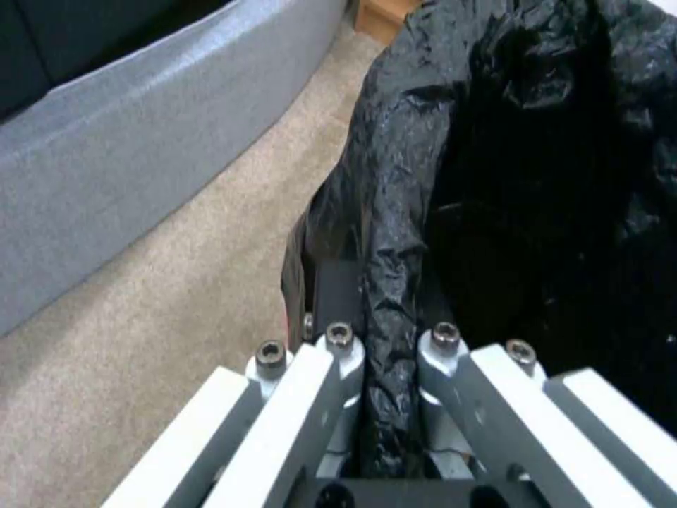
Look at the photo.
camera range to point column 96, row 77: 14.5 inches
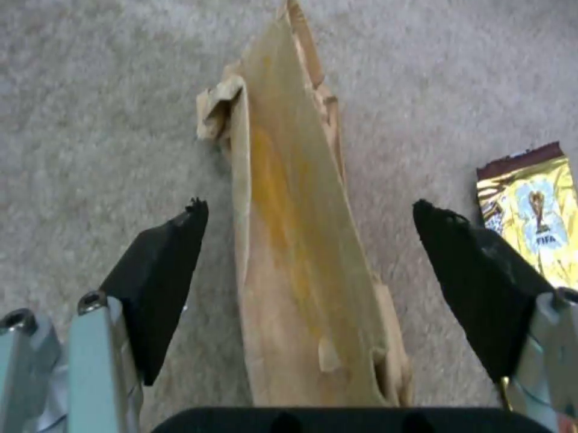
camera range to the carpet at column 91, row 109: 6.8 inches
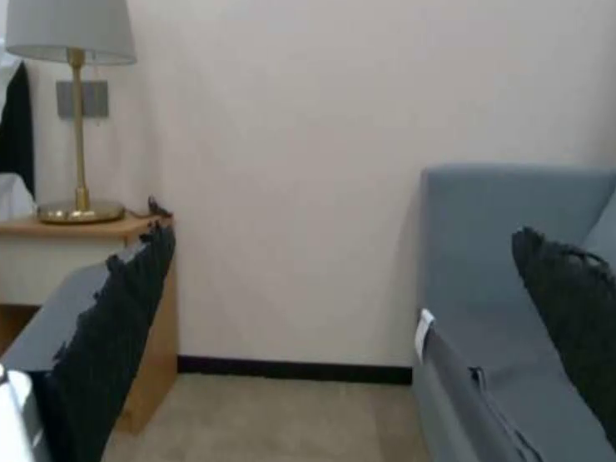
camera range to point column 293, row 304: 54.8 inches
